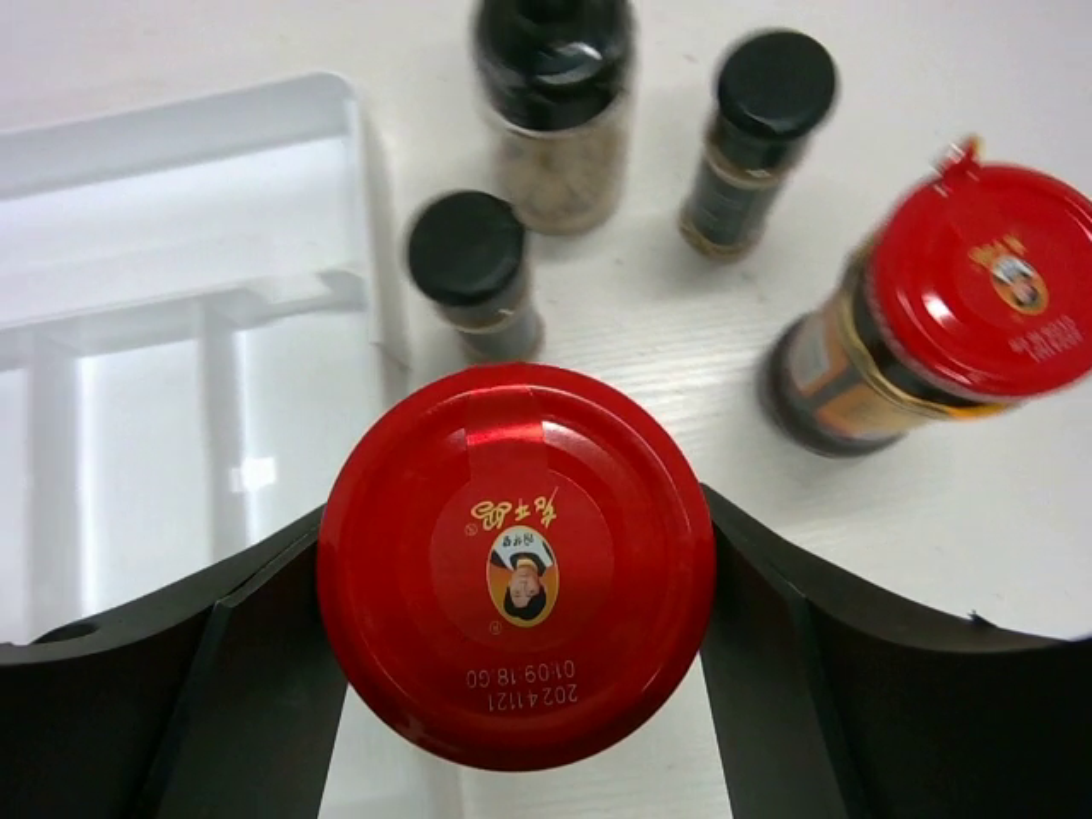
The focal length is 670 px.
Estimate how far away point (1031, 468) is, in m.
0.296
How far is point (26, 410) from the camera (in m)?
0.323
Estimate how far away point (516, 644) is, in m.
0.107
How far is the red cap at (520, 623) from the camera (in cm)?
10.9
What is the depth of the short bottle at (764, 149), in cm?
24.2
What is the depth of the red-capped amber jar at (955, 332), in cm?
17.3
